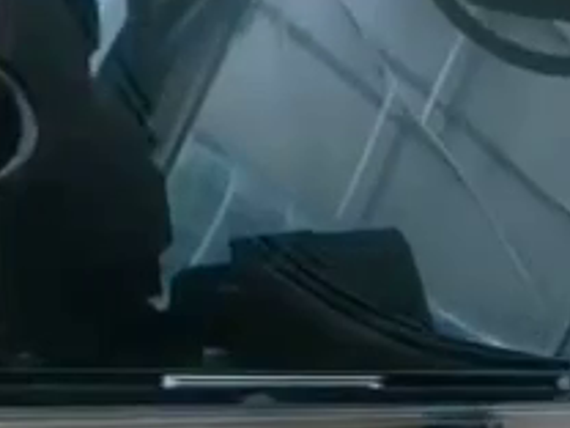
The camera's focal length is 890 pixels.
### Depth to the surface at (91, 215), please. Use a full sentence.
Along the camera's viewing axis, the surface at (91, 215) is 9cm out.

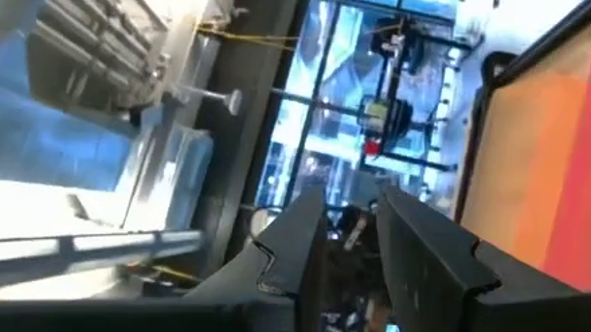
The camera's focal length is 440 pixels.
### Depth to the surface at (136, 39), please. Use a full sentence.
Along the camera's viewing axis, the surface at (136, 39) is 366cm out.

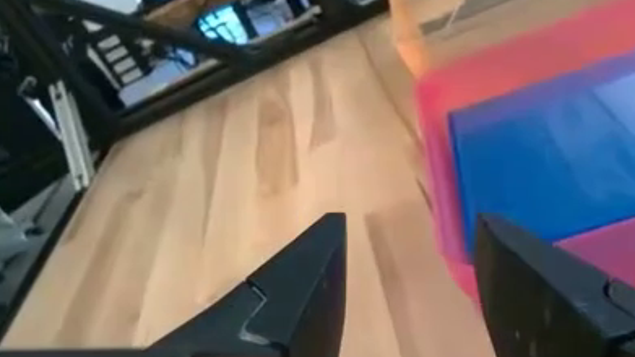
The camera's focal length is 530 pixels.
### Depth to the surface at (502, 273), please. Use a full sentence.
Along the camera's viewing axis, the surface at (502, 273) is 9cm out.

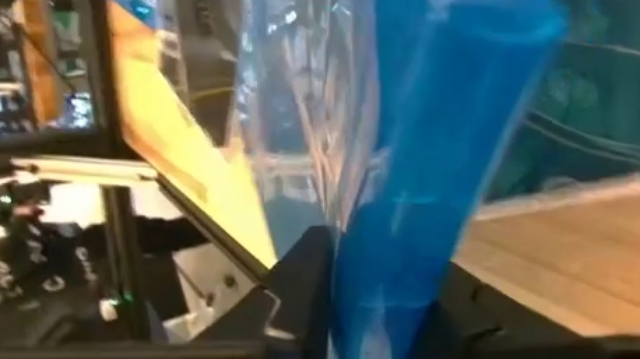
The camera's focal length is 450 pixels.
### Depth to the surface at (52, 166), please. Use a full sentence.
Along the camera's viewing axis, the surface at (52, 166) is 44cm out.

